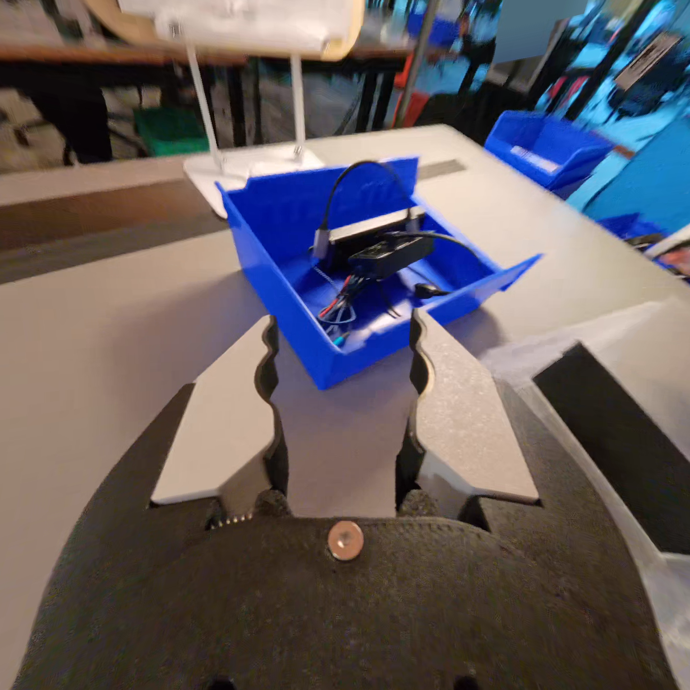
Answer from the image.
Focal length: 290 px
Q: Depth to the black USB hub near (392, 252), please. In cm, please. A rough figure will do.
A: 32 cm
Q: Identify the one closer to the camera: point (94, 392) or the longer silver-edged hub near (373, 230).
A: point (94, 392)
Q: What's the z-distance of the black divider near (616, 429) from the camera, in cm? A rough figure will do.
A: 28 cm
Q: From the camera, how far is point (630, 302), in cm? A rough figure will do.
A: 48 cm
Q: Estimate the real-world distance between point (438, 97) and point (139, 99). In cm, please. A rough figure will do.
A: 208 cm
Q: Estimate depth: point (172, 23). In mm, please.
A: 310 mm
